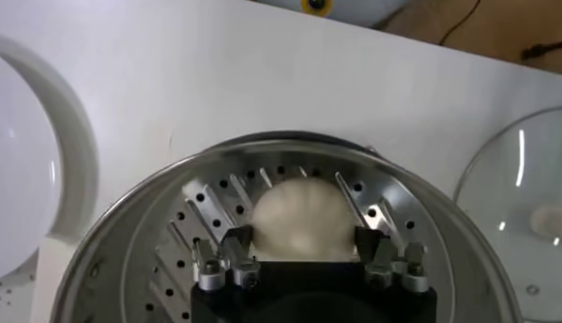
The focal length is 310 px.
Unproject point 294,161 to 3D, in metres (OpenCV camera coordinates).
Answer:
(0.011, 0.000, 0.244)

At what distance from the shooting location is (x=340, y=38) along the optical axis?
0.370m

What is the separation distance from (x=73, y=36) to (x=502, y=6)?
1216mm

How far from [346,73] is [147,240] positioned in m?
0.284

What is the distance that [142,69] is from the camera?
381 millimetres

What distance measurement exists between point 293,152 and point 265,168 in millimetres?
26

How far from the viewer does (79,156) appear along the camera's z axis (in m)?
0.400

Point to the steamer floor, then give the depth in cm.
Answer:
[174, 240], 25.9 cm

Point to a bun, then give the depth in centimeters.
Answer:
(299,221), 22.0 centimeters

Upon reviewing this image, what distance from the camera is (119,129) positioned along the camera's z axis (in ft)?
1.289

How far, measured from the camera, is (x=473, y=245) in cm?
18.0

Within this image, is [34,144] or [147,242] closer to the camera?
[147,242]

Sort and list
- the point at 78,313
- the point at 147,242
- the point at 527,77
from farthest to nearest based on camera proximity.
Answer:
the point at 527,77
the point at 147,242
the point at 78,313

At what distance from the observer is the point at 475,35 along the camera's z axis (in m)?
1.009

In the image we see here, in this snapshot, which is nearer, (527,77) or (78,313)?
(78,313)

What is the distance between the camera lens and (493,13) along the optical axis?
3.260 ft

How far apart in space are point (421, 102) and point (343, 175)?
199mm

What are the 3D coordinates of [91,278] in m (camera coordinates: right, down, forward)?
(-0.128, 0.079, 0.210)

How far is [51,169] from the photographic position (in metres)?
0.386
